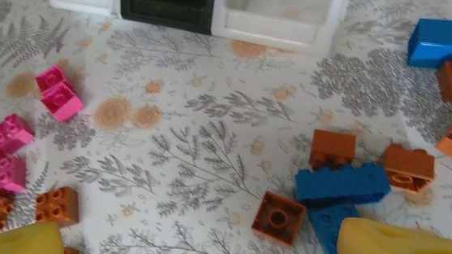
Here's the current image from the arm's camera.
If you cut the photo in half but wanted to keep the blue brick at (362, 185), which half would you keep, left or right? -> right
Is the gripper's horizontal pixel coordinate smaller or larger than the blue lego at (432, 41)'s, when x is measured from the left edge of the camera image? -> smaller
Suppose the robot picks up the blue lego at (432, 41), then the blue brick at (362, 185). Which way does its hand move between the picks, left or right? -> left
